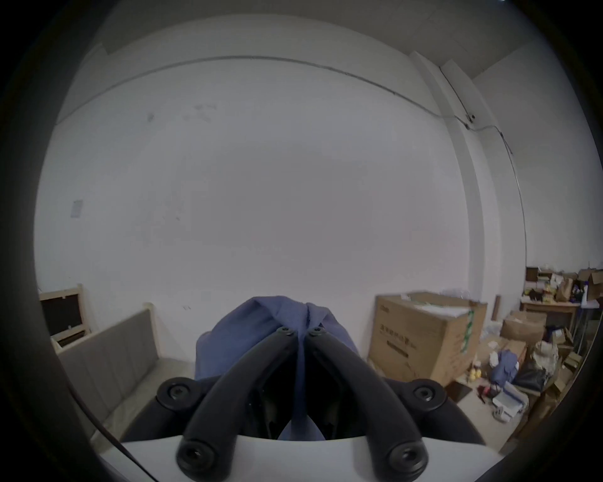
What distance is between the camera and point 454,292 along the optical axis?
4.357 ft

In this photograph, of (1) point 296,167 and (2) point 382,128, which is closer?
(1) point 296,167

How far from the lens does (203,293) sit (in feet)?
3.022

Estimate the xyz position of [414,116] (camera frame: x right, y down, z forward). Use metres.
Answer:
(1.198, -1.342, 1.343)

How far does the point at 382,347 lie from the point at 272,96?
2007mm

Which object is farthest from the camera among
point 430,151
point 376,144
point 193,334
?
point 430,151

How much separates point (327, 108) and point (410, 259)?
1.356 m

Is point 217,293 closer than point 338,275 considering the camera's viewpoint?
Yes

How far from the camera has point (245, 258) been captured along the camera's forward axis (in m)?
0.985

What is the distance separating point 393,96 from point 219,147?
1.812 metres

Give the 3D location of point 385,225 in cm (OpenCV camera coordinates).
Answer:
(58.5, -11.1, 116.1)

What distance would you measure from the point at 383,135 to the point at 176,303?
77.19 inches

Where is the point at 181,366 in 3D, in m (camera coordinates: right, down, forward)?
(-0.754, 0.781, 0.759)

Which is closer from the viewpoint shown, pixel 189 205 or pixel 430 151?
pixel 189 205

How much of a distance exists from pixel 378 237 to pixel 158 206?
1.477 m

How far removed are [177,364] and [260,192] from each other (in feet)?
4.026

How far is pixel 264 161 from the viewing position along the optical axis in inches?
41.07

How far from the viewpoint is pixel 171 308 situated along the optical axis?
2.841 feet

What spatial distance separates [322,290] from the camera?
1063 mm

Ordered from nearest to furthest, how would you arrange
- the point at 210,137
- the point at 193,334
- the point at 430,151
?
the point at 193,334 → the point at 210,137 → the point at 430,151

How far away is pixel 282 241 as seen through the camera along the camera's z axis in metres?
1.031

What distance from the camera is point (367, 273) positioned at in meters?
1.123

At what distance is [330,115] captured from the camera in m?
1.150
